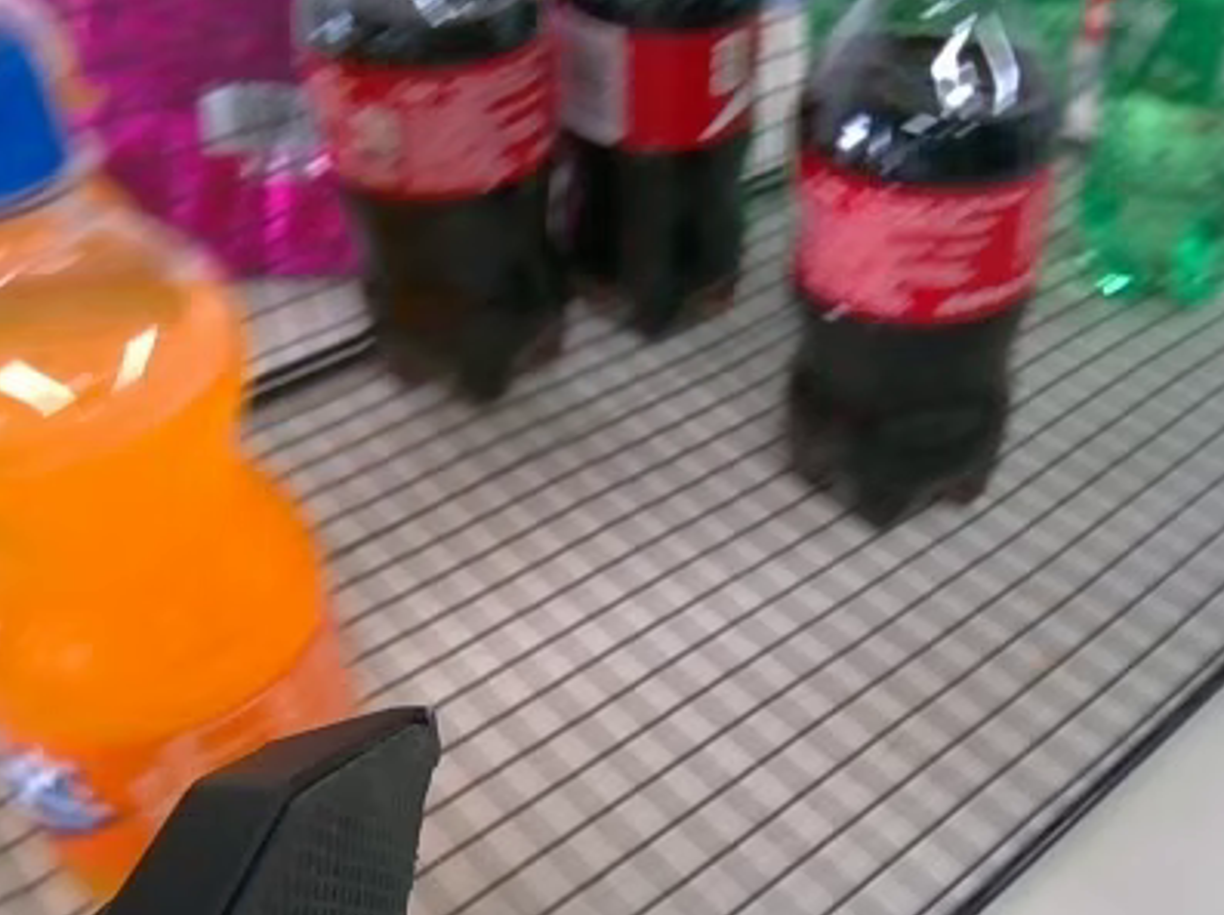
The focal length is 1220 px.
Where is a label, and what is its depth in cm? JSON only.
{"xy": [889, 251], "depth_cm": 26.8}
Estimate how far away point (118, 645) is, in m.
0.187
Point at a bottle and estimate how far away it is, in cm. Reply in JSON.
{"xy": [26, 358], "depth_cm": 16.1}
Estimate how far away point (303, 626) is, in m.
0.209
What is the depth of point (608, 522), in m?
0.335
